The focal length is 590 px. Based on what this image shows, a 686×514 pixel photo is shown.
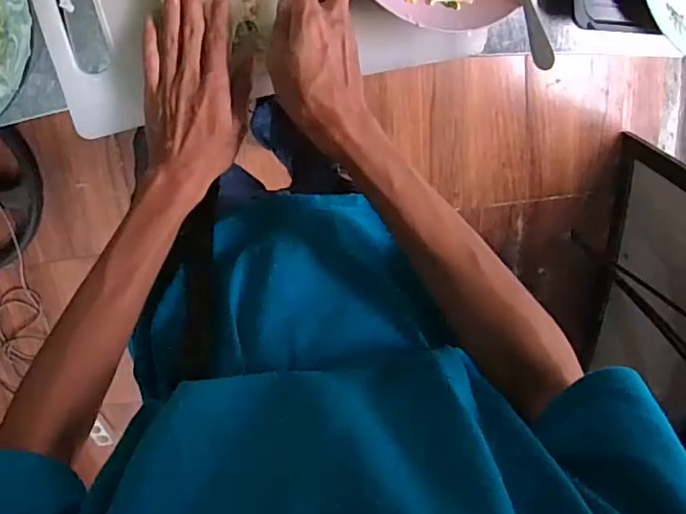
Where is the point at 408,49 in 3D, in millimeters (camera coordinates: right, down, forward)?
(67, -186, 513)

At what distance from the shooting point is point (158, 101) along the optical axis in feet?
1.498

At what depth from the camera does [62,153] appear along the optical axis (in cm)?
126.2

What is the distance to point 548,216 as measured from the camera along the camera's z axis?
5.171ft

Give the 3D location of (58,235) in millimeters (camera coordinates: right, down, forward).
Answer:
(-706, -55, 1344)

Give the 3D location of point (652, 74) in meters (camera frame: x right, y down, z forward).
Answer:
(0.883, -0.473, 1.402)

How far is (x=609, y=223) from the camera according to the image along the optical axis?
60.97 inches

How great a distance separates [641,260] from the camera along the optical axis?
1.497m

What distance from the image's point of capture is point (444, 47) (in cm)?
51.9

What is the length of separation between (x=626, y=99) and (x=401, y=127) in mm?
655

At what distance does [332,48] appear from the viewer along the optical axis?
0.423 metres

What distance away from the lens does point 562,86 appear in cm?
136.7

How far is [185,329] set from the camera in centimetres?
45.0
